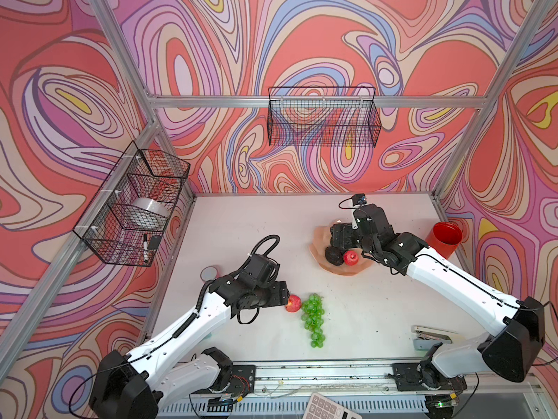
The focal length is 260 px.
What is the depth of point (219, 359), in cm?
65.2
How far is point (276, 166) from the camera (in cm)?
116.6
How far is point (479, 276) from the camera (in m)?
0.997
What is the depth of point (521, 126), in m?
0.793
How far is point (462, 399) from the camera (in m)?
0.712
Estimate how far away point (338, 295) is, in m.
0.919
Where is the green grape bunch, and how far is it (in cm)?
(312, 308), 82.2 cm
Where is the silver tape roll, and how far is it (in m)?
(145, 213), 0.712 m
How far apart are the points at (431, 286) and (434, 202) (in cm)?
85.0
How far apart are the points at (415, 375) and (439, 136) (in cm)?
88.6
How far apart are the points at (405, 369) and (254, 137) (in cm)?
97.0
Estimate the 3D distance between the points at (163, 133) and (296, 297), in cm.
79.3
